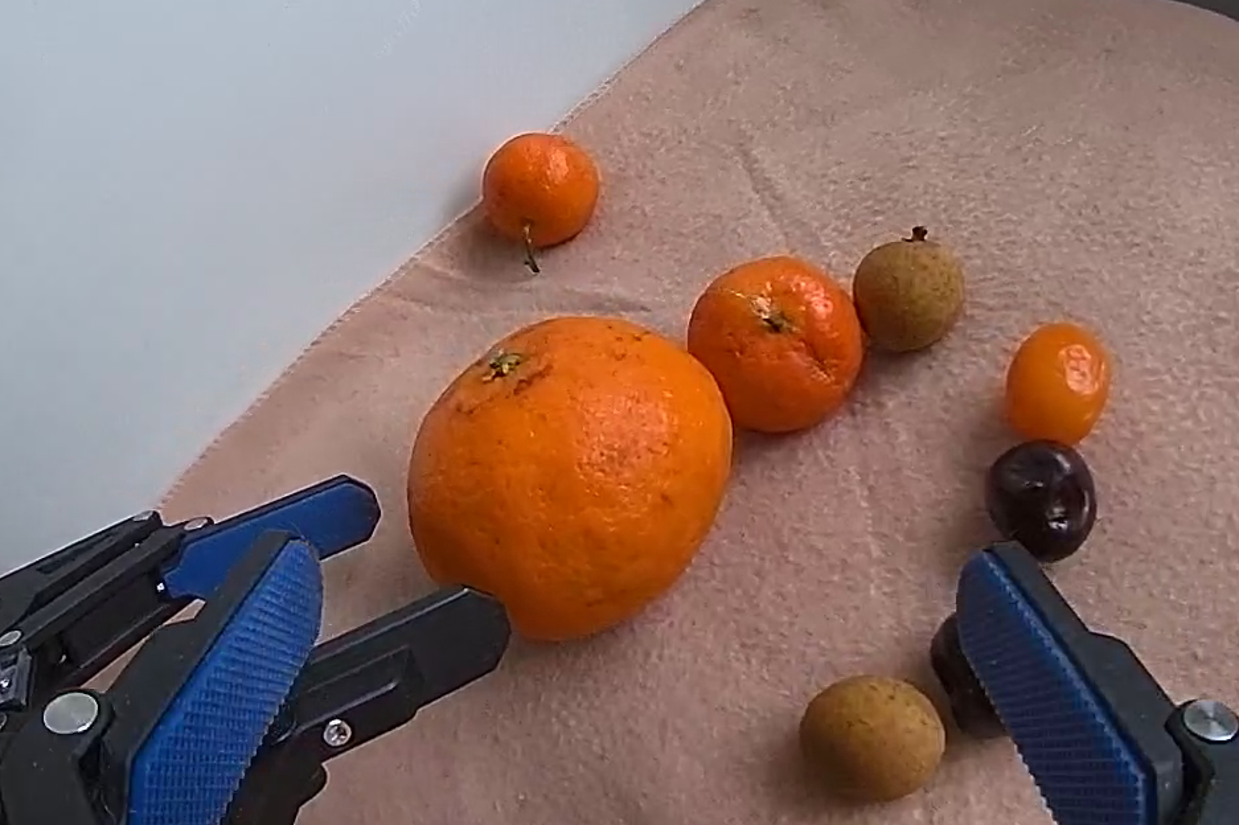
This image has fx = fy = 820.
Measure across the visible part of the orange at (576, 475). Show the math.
Actual span ≈ 6.2 cm
Edge pixels: (442, 394), (697, 548)
Span in pixels = √((697 - 442)² + (548 - 394)²) = 298 px
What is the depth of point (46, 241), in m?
0.19
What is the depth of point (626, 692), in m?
0.17
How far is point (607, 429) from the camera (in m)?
0.15
